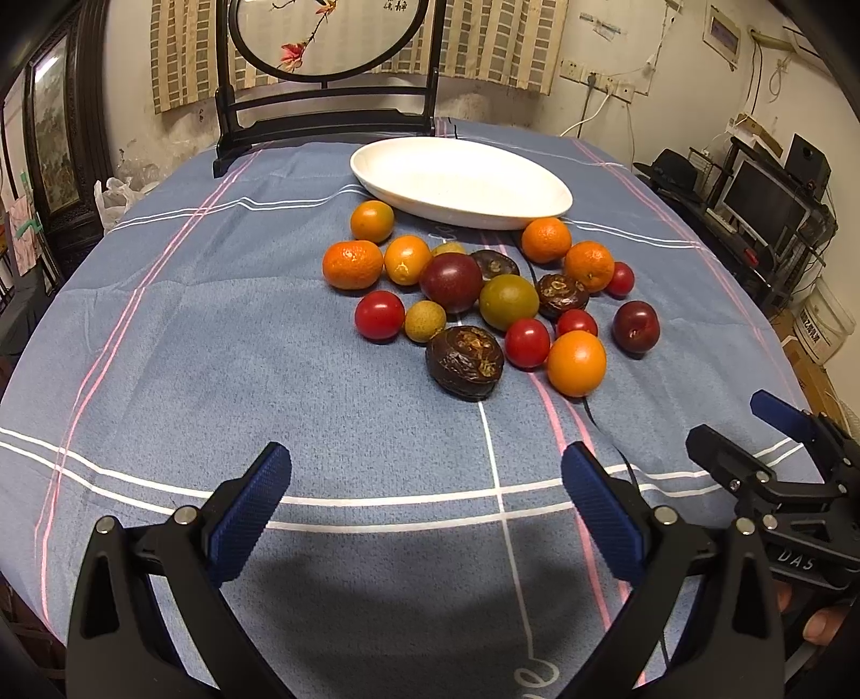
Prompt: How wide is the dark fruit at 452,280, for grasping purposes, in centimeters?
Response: Around 3.9 cm

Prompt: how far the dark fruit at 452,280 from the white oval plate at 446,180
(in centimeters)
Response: Around 22.8 cm

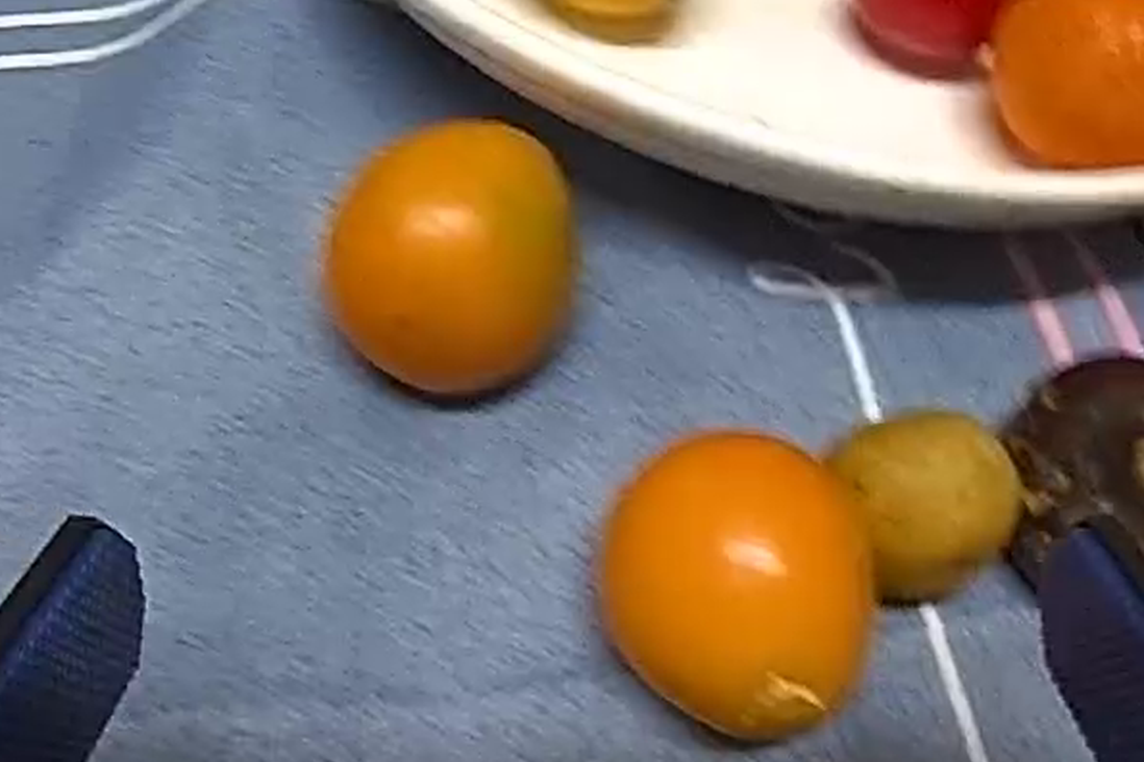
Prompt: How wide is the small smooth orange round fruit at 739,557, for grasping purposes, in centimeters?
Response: Around 3.3 cm

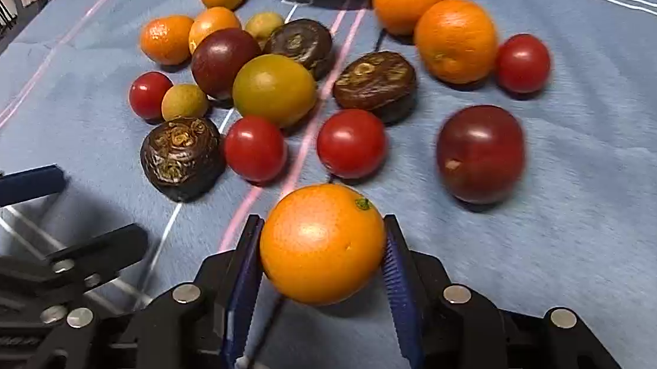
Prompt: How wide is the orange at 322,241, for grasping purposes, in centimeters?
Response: Around 3.8 cm

